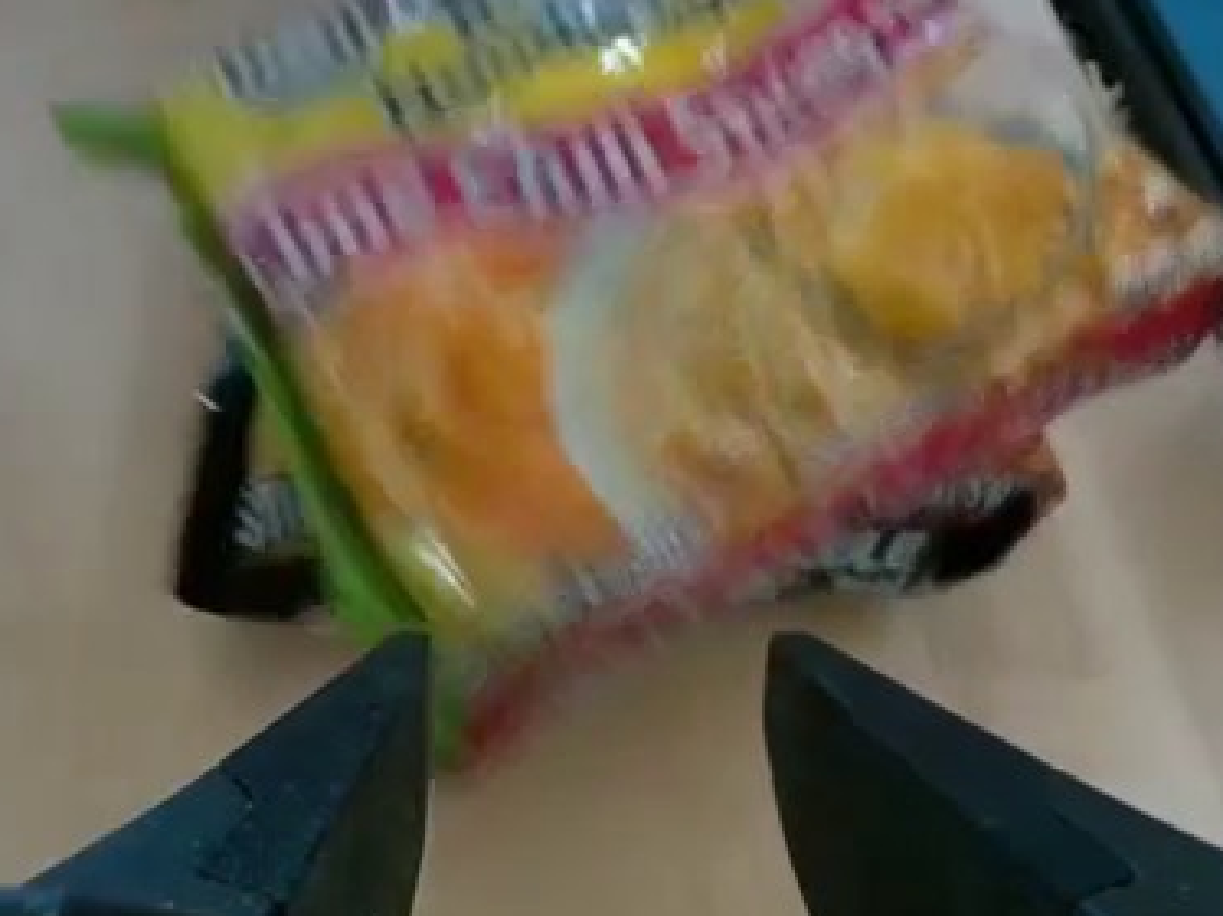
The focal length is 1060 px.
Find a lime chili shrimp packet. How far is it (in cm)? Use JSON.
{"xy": [694, 243], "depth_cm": 13.1}
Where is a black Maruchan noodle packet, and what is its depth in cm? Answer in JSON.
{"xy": [250, 561], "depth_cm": 15.2}
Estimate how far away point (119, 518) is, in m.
0.176
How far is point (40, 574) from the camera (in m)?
0.169
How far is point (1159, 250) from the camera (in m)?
0.137
